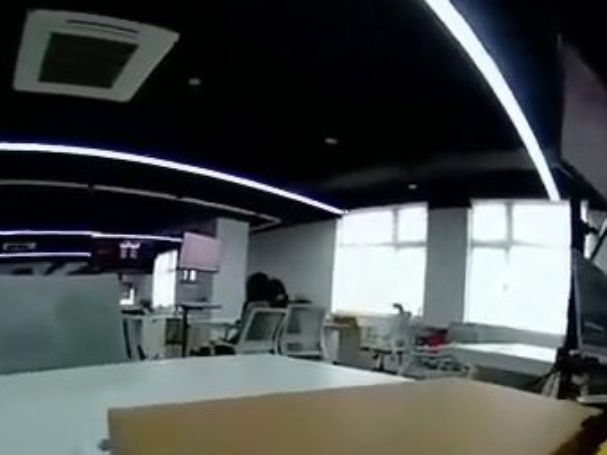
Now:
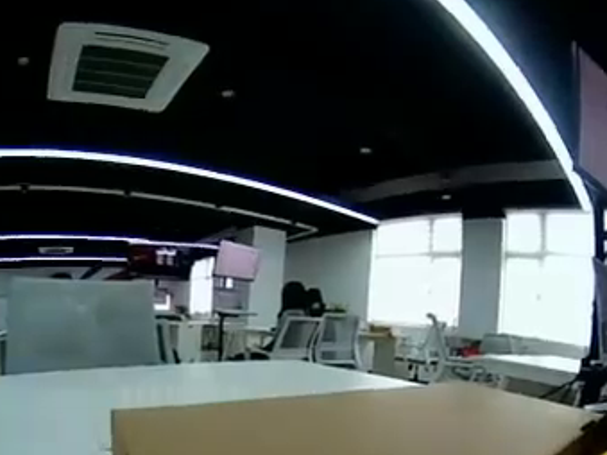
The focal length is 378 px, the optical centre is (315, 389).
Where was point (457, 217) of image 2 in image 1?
[422, 207]
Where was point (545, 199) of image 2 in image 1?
[512, 189]
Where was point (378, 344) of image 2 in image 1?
[343, 335]
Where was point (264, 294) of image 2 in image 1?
[227, 286]
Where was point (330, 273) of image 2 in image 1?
[294, 264]
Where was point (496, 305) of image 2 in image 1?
[462, 294]
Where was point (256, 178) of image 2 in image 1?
[221, 169]
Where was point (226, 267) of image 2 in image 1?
[190, 260]
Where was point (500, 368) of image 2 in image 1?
[469, 357]
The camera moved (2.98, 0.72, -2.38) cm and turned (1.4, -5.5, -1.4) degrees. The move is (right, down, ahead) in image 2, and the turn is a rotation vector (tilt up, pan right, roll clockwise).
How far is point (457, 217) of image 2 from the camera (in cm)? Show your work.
Match in image 1: (422, 207)
Lens distortion: too large to triangulate
Depth ~ 476.9 cm
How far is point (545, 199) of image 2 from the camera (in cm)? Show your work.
Match in image 1: (512, 189)
Lens distortion: too large to triangulate
Depth ~ 372.7 cm
